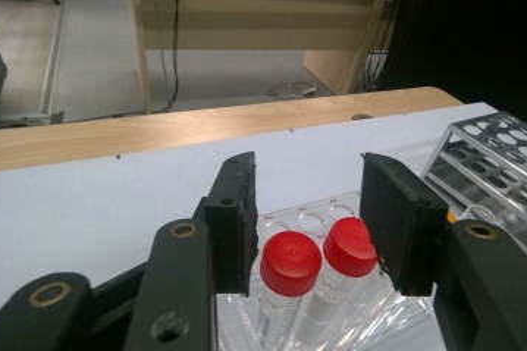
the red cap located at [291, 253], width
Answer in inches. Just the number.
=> 0.8
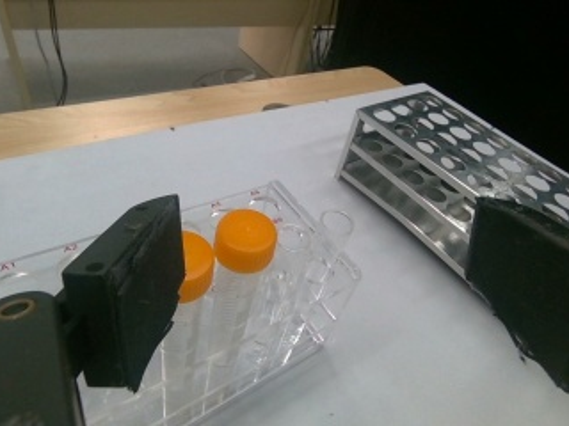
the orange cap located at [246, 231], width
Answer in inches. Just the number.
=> 0.8
